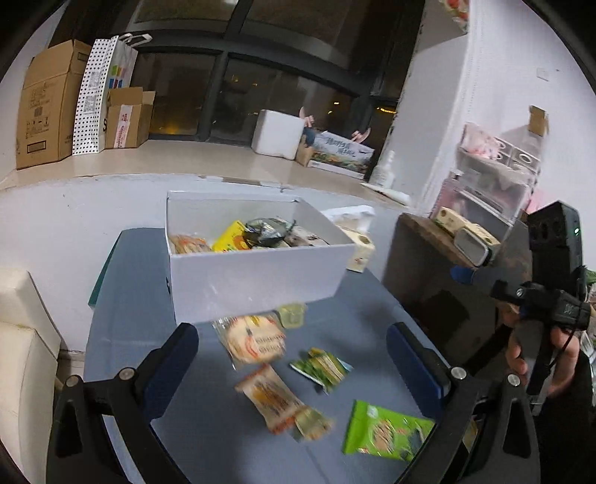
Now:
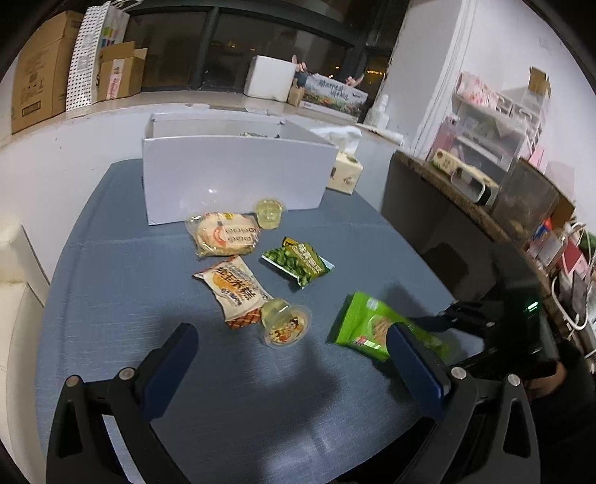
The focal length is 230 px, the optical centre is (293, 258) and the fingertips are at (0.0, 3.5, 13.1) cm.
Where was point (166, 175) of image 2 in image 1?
[194, 284]
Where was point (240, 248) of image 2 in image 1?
[270, 357]
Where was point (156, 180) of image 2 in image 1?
[184, 290]
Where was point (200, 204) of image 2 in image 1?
[226, 306]
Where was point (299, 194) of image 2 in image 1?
[317, 288]
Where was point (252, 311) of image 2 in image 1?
[288, 418]
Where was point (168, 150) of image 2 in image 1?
[197, 266]
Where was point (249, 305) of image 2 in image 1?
[285, 414]
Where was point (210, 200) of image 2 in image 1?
[236, 303]
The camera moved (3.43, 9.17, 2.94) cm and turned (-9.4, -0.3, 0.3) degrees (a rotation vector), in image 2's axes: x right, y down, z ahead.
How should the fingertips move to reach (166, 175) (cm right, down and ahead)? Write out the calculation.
In image 1: (194, 284)
Lens distortion: too large to triangulate
Depth by eye: about 22.9 cm
Right of the camera: about -15.1 cm
Down from the camera: about -9.8 cm
Offset = (right, down, depth) - fingertips = (-15.1, -9.8, 22.9) - (0.0, 3.5, 13.1) = (-15.1, -13.3, 9.8) cm
Would closing now pinch that exact spot? no
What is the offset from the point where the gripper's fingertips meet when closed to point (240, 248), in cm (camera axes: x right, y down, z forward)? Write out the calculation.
In image 1: (270, 357)
Lens distortion: too large to triangulate
Depth by eye: about 25.9 cm
Right of the camera: about -6.2 cm
Down from the camera: about -1.1 cm
Offset = (right, down, depth) - fingertips = (-6.2, -1.1, 25.9) - (0.0, 3.5, 13.1) = (-6.2, -4.6, 12.8) cm
Would closing now pinch that exact spot? no
